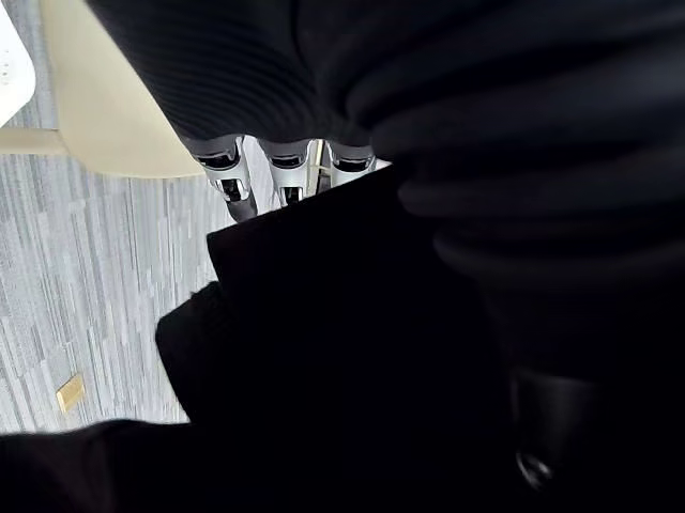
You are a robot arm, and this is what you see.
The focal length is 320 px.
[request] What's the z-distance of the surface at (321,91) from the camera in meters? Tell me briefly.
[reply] Around 0.075 meters.
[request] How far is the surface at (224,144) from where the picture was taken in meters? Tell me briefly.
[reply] The camera is 0.114 meters from the surface at (224,144).
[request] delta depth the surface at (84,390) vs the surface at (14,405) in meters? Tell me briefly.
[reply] Roughly 0.260 meters farther from the camera.
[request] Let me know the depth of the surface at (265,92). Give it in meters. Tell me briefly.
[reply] The depth is 0.083 meters.
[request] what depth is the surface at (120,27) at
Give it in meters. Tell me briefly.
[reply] 0.067 meters from the camera.
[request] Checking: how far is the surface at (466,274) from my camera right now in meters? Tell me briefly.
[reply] Around 0.061 meters.
